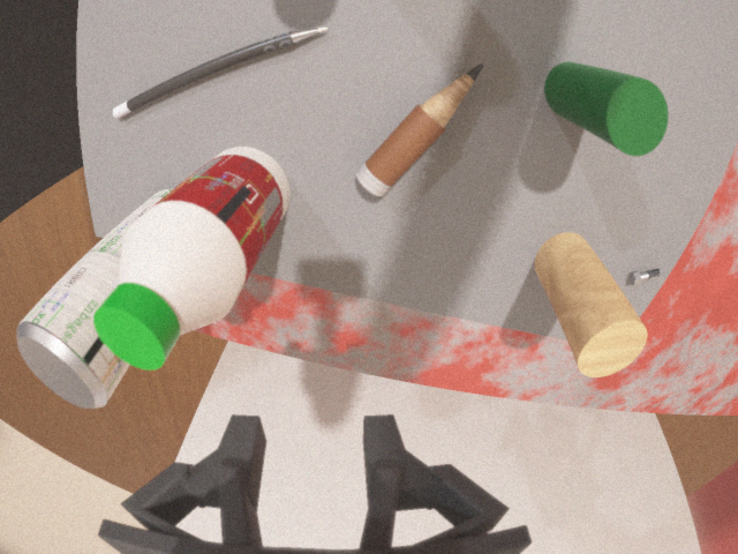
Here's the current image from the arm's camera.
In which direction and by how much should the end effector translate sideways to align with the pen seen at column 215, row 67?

Left: 5.3 cm

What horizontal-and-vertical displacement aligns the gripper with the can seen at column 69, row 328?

Left: 9.6 cm, up: 2.8 cm

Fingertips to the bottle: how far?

7.3 cm

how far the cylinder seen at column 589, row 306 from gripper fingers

13.8 cm

